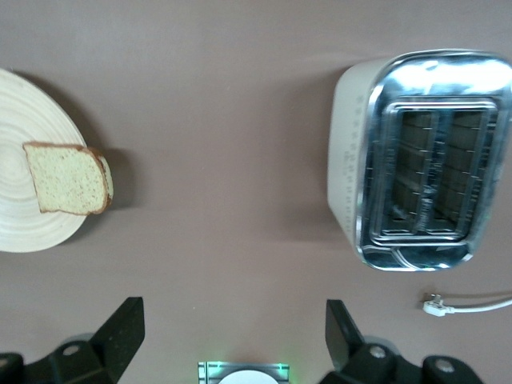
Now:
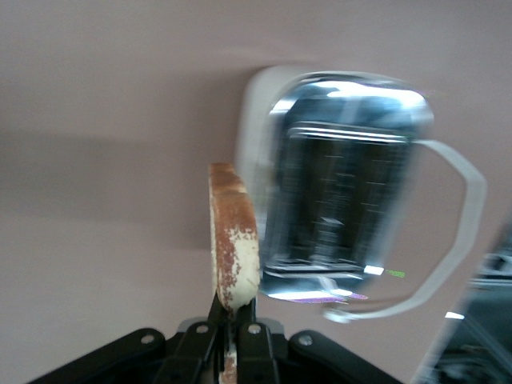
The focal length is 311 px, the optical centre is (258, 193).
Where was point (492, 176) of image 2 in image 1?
out of view
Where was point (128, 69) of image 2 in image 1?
[233, 84]
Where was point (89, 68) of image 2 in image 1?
[204, 88]
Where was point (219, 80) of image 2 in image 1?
[309, 84]
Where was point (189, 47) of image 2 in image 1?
[282, 59]
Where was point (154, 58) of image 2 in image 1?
[254, 72]
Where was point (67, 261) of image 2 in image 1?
[186, 254]
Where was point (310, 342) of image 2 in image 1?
on the gripper
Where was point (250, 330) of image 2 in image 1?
on the gripper
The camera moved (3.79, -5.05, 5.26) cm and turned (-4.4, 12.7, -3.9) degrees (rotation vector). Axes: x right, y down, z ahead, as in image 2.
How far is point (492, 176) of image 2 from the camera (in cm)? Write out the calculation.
Match in image 1: out of view, so can't triangulate
Depth ≈ 56.4 cm
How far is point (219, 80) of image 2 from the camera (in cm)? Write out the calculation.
Match in image 1: (309, 84)
Lens distortion: small
Corrected for the turn = (309, 84) rotated by (4.4, -12.7, 3.9) degrees = (248, 60)
Disparity in x = 248 - 219 = 29 px
Pixels from centre = 248 - 258 = -10 px
Depth = (focal length · move right - pixels from centre · move ahead) / disparity = (311 · 3.79 - (-10) · 5.26) / 29 = (1178.69 - (-52.6)) / 29 = 1231.29 / 29 = 42.5 cm
